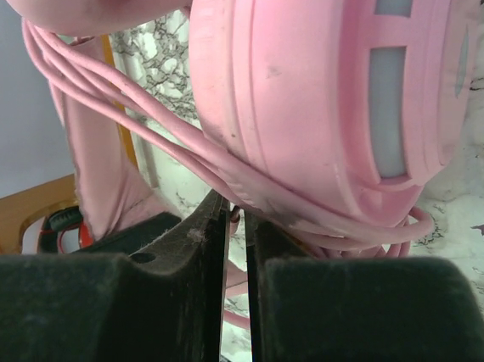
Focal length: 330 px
Prompt: In a mirrored copy of this image, which would be further right, the pink headphones @ (331, 61) or the ear cup @ (118, 2)?
Response: The ear cup

Prompt: A rangefinder aimed at the ear cup @ (118, 2) accidentally measured the pink headphones @ (331, 61) instead. Is the resulting reading for the ear cup @ (118, 2) too low or too high?
Response: Too low

Prompt: In a mirror-image copy of this picture, where would the pink headphones @ (331, 61) be relative to the ear cup @ (118, 2): right or left?
Response: Left

